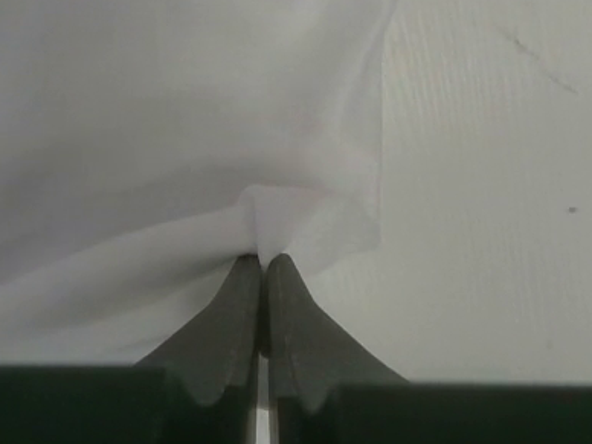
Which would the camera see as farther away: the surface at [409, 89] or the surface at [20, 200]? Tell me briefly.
The surface at [409, 89], I'd say.

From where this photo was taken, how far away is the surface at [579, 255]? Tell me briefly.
Looks like 10.3 inches.

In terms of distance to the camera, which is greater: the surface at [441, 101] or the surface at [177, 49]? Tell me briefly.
Looks like the surface at [441, 101].

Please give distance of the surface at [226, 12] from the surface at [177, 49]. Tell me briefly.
About 0.8 inches, straight-line.

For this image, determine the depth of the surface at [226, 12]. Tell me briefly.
Around 7.7 inches.

